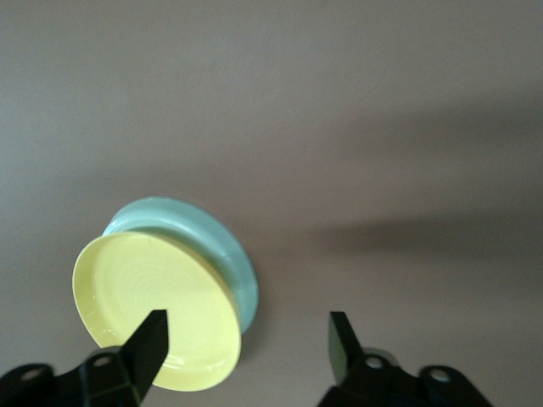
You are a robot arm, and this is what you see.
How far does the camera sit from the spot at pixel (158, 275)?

310 mm.

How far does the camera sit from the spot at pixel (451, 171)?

237 mm.

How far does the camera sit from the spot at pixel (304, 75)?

243 mm.

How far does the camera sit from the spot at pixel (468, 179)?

235 mm.

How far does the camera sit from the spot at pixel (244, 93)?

260 mm.

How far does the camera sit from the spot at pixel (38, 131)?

330 mm.

